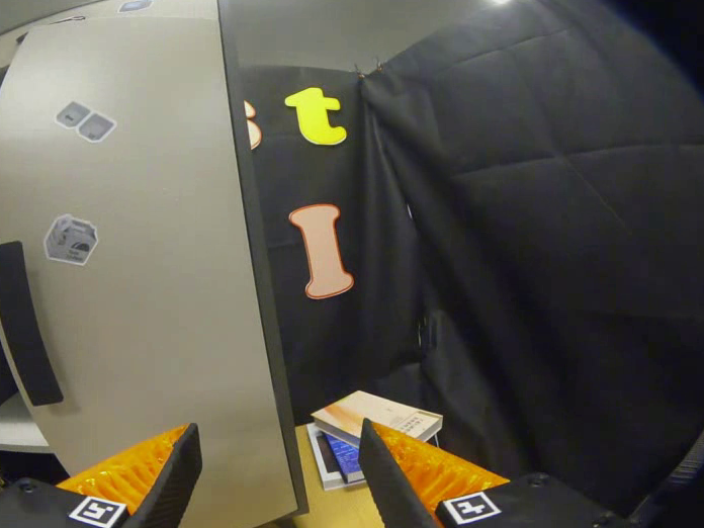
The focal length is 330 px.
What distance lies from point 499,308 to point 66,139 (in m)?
0.93

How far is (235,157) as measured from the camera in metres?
0.29

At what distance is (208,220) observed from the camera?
269 millimetres

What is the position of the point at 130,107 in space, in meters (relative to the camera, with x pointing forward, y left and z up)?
(0.218, 0.192, 0.177)

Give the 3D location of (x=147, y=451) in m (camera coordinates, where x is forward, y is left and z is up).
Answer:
(0.088, 0.077, -0.085)

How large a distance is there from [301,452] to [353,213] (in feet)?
2.54

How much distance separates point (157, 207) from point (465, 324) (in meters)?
0.91

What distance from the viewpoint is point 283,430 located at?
1.014 ft

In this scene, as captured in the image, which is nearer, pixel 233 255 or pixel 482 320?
pixel 233 255

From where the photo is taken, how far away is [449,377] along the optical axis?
96.3 cm

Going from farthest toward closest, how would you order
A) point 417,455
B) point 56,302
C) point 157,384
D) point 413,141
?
point 413,141 → point 157,384 → point 56,302 → point 417,455

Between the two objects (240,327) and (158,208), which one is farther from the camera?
(240,327)

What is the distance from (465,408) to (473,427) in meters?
0.08

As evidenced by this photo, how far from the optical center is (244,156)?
29.3cm

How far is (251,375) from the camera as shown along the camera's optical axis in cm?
28.8

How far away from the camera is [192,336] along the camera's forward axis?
253mm

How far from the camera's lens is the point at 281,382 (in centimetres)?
31.0

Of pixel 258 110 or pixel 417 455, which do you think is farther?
pixel 258 110

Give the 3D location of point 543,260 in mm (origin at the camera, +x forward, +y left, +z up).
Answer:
(655, -449, 21)

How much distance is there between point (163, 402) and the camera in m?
0.23

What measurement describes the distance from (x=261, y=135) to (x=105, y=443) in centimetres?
91.2

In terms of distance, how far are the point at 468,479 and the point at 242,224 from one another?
28.3 cm

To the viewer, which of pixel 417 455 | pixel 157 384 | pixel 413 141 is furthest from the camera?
pixel 413 141
